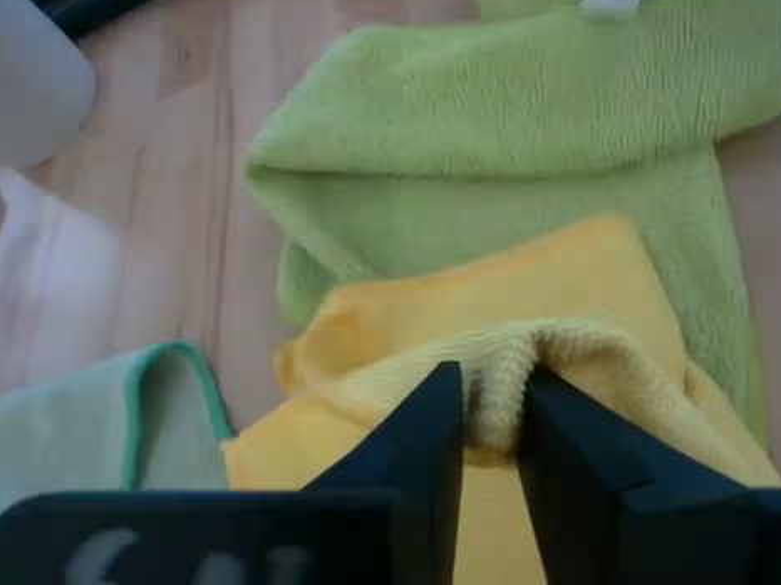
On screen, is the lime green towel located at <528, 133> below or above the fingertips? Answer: above
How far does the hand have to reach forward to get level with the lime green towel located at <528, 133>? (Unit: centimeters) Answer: 11.9
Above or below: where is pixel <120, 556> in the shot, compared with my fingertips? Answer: below
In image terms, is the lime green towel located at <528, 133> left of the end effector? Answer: no
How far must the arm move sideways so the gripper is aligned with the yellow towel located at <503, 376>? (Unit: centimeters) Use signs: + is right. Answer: 0.2
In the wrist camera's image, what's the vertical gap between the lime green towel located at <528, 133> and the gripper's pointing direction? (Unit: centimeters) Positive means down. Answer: -4.1
